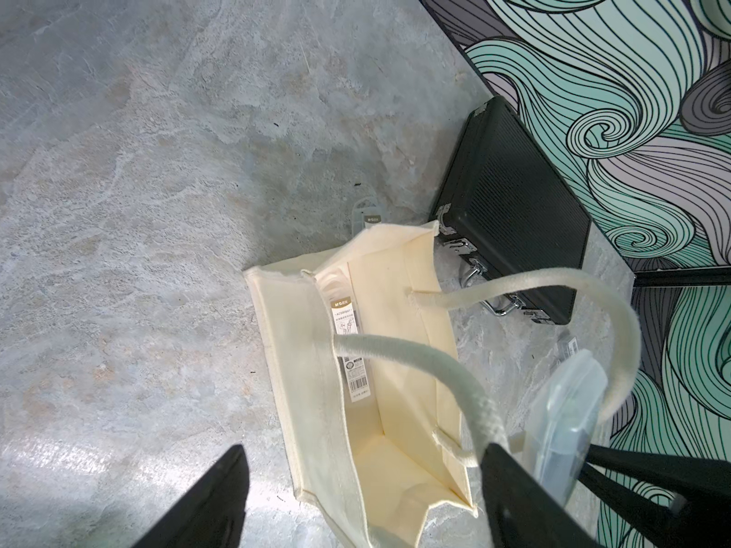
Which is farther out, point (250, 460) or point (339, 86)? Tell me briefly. Point (339, 86) lies farther out.
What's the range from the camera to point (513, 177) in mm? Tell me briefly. It's about 459 mm away.
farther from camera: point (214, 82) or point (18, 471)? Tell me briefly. It's point (214, 82).
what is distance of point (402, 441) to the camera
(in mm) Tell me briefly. Roughly 350 mm.
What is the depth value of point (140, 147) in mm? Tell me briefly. 281 mm from the camera.
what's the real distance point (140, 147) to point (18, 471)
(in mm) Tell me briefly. I'd say 259 mm.
